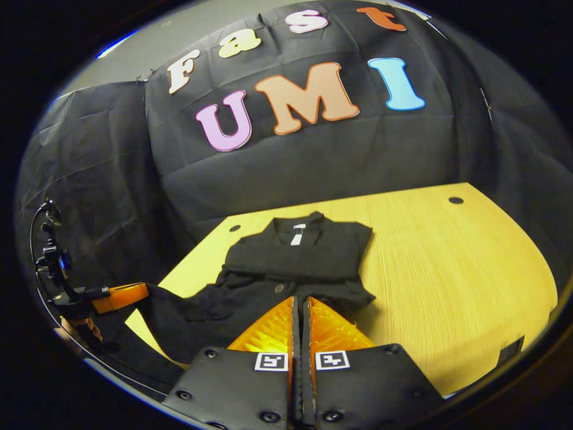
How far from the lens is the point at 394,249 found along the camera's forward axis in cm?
42.5

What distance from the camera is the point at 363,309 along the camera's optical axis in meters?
0.297

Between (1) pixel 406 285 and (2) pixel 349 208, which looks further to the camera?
(2) pixel 349 208

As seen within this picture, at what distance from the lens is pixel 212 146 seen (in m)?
0.858

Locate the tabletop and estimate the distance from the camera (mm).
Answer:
(455, 269), 285 mm

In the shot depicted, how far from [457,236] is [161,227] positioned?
4.625ft

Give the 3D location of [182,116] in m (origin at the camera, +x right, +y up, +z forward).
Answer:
(-0.546, 0.606, 0.812)

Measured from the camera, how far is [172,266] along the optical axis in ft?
3.512

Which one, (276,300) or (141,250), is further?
(141,250)

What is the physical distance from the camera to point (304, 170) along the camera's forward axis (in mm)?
806

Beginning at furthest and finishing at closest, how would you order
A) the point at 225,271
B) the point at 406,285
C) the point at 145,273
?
the point at 145,273 → the point at 225,271 → the point at 406,285

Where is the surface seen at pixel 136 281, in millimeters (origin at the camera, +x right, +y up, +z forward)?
(-865, -395, 809)

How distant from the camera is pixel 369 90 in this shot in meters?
0.562

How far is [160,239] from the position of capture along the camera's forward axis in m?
1.027

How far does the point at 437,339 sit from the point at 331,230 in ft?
1.456

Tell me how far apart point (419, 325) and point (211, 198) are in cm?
105.1

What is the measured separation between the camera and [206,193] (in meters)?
1.001

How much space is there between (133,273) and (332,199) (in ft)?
3.763

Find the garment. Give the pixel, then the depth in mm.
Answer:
[299,257], 458 mm
